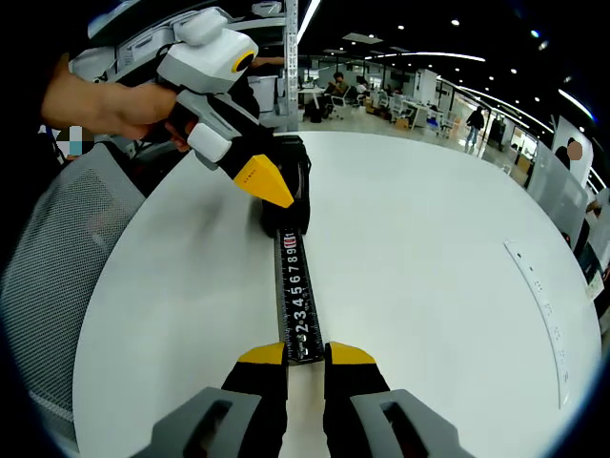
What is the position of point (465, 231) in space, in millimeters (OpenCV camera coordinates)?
(219, -17, 217)

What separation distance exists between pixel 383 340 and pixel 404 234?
0.125 meters

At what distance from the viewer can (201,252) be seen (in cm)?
18.9

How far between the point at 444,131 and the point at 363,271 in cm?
547.6

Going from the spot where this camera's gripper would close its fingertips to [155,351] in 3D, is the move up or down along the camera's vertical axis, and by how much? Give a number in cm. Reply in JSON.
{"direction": "down", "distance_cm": 2.7}

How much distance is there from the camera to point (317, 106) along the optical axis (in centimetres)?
346.8

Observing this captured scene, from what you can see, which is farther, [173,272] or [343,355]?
[173,272]

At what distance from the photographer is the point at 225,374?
11.0 centimetres

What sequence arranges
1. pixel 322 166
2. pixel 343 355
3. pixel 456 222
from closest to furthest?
pixel 343 355
pixel 456 222
pixel 322 166

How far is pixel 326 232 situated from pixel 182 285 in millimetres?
154

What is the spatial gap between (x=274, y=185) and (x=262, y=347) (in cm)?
11.8

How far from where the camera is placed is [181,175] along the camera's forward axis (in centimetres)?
33.2

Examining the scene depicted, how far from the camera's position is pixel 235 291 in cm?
15.9

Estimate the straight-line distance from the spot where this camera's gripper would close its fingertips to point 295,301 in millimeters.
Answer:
26

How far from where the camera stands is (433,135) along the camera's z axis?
357.6 cm

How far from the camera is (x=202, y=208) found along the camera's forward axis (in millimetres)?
245

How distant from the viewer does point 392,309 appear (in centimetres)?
14.8

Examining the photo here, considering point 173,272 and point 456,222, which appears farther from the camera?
point 456,222

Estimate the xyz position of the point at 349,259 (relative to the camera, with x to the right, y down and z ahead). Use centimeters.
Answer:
(3.9, 1.4, 18.4)

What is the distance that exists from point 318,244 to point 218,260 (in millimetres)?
99

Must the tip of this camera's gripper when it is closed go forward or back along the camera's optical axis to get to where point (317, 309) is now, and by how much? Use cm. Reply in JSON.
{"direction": "forward", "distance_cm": 2.4}

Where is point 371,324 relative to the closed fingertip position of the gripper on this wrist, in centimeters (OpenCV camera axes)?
(4.4, 0.0, 1.4)

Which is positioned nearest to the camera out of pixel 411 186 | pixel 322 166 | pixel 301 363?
pixel 301 363

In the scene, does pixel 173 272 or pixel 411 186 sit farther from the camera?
pixel 411 186

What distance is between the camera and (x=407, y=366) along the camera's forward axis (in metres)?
0.114

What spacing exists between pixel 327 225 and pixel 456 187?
301mm

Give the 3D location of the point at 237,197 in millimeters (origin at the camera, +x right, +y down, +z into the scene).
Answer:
(-96, -64, 261)
